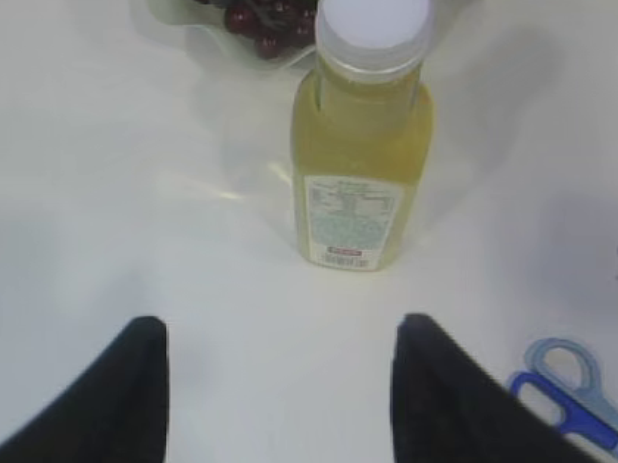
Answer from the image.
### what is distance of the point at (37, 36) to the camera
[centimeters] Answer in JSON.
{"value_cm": 48.6}

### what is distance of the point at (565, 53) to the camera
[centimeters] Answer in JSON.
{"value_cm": 47.5}

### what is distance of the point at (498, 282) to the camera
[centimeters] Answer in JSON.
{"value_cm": 42.0}

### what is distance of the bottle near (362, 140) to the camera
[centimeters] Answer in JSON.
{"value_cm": 29.5}

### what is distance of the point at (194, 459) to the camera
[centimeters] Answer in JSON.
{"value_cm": 38.7}

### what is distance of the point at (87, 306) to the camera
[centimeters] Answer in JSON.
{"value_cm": 41.7}

